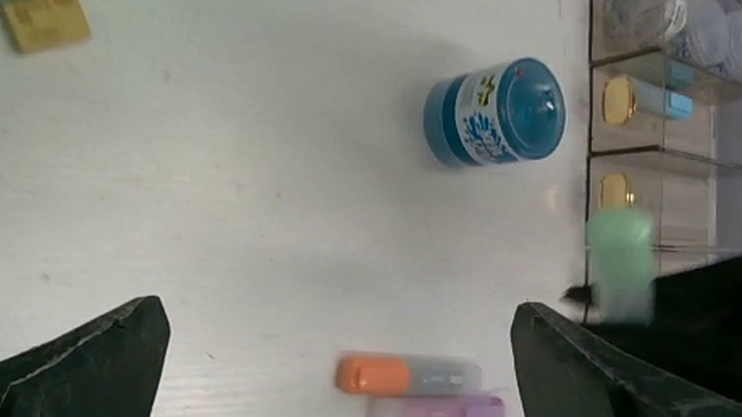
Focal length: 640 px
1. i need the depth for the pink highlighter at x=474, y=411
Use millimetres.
448
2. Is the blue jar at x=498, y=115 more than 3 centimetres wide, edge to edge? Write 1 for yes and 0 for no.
1
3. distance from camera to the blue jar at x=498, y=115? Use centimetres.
38.4
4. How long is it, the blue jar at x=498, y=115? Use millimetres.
92
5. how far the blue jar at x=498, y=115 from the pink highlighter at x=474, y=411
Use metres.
0.206
